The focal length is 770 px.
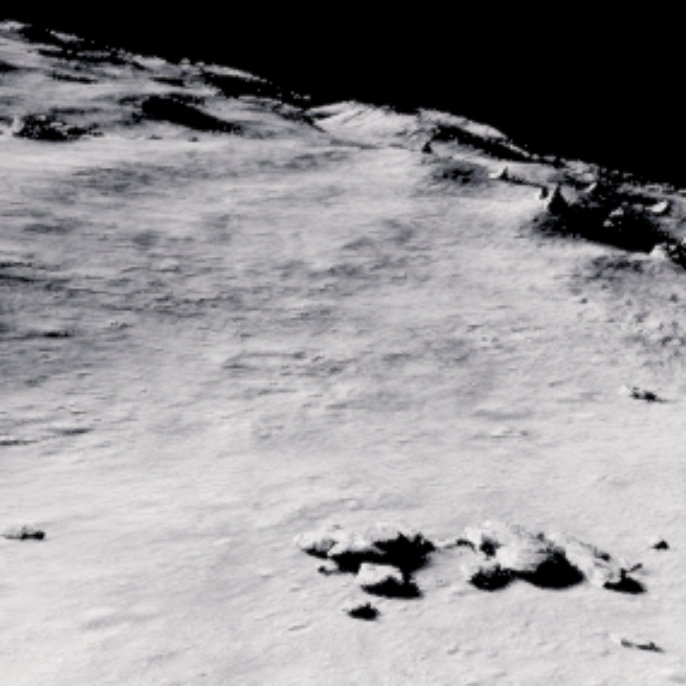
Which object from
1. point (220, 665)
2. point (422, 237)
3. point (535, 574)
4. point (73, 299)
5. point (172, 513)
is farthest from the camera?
point (422, 237)

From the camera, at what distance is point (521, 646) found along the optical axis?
1420 centimetres

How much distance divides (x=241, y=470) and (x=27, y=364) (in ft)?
38.8

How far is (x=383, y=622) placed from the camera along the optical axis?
14.8m

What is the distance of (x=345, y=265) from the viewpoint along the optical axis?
62076 millimetres

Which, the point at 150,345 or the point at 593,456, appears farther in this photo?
the point at 150,345

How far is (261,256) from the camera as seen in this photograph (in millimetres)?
61216

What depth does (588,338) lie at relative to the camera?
5133 cm

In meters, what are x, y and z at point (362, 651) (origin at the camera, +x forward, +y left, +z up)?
(13.74, -0.28, -4.86)

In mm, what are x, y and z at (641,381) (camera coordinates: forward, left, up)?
(43290, -16031, -1722)

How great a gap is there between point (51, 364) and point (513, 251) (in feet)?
182

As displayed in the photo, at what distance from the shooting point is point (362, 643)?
14.0 meters

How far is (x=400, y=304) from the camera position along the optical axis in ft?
178

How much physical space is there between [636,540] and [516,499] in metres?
3.56

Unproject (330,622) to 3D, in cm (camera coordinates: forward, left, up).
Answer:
(1472, 25, -475)

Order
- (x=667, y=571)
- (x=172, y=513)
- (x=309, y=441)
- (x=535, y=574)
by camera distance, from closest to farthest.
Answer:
(x=535, y=574), (x=667, y=571), (x=172, y=513), (x=309, y=441)

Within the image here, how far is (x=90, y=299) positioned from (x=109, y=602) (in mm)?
28330

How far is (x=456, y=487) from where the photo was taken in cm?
2363

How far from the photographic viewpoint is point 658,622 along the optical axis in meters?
15.5

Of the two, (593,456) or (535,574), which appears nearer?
(535,574)

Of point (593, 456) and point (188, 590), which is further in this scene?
point (593, 456)

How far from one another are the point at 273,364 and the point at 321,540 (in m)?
20.7

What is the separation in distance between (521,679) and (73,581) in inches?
330
